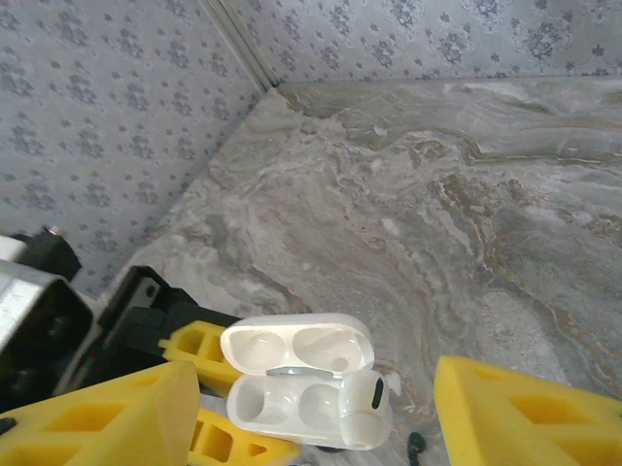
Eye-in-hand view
**In the picture, would the case at (292, 374) be moved right or left to get to the small black earbud at (416, 447)?**
right

**quick one: in the image, would the case at (292, 374) go down or up to get to the small black earbud at (416, 447)?**
down

**To reach where the case at (292, 374) sits, must the small black earbud at (416, 447) move closer to the camera or farther from the camera?**
closer

